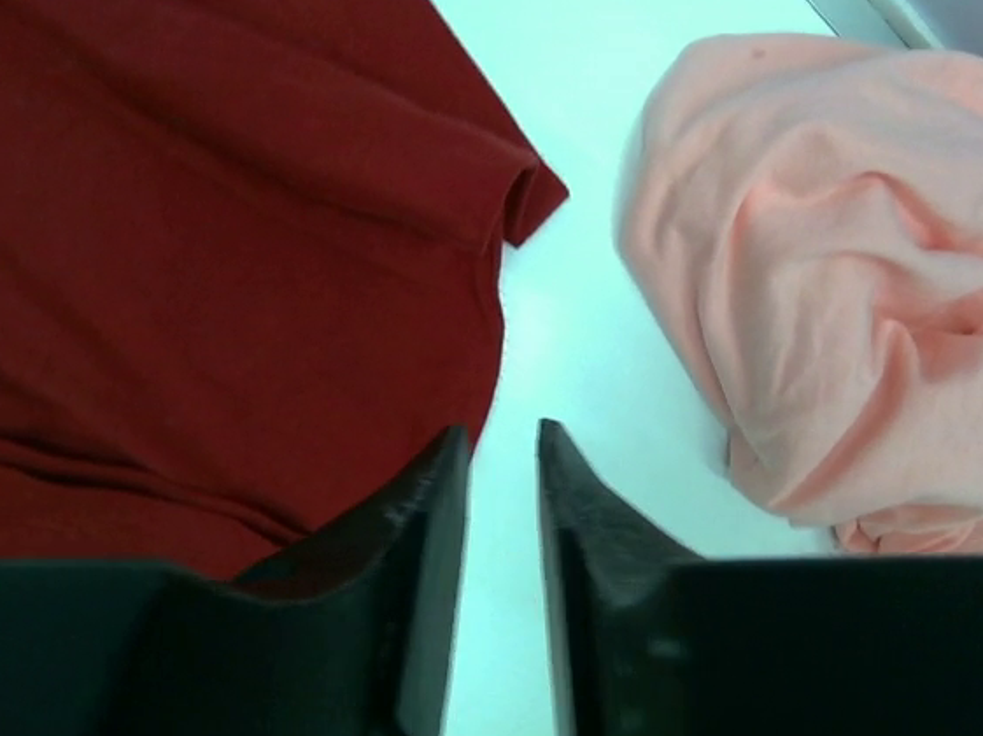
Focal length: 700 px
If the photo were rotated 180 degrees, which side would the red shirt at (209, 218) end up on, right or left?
right

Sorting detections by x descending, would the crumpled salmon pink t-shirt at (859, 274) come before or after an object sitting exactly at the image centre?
before

